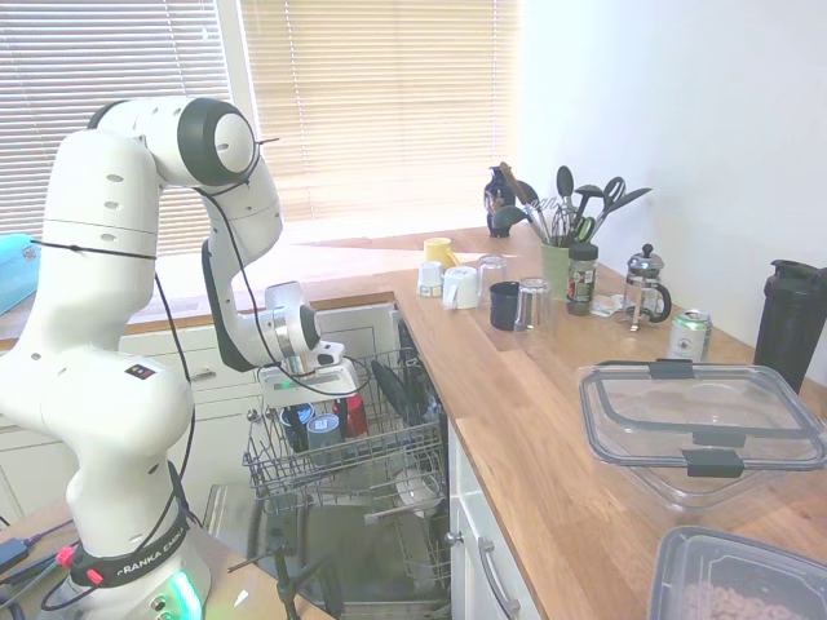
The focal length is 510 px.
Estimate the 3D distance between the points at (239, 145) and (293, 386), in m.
0.564
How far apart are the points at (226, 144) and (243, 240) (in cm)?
19.7
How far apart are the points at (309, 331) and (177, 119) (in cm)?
42.3
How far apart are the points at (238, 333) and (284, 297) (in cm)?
11.2
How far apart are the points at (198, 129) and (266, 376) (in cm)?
58.4
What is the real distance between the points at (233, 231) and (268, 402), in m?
0.435
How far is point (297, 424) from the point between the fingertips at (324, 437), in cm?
6.5
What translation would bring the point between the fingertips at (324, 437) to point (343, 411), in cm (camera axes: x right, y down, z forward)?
4.3, -6.2, -2.9
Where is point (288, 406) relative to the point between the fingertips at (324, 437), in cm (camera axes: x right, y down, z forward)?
-7.2, -7.2, -2.6
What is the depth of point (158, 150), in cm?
59.8
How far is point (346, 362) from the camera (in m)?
1.039
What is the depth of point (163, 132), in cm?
58.9
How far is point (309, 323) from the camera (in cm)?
91.2
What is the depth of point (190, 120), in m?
0.578
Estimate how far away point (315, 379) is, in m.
1.041
